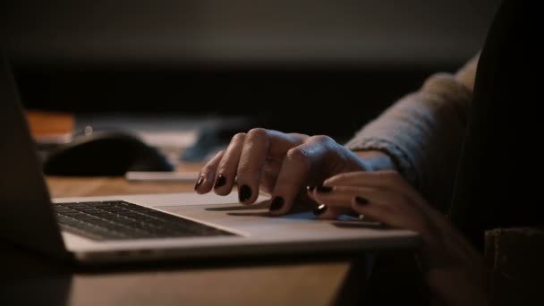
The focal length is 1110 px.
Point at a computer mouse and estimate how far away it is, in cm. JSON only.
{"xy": [104, 156], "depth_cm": 96.2}
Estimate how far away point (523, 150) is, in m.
0.660
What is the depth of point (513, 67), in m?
0.655
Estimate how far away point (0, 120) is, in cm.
53.8
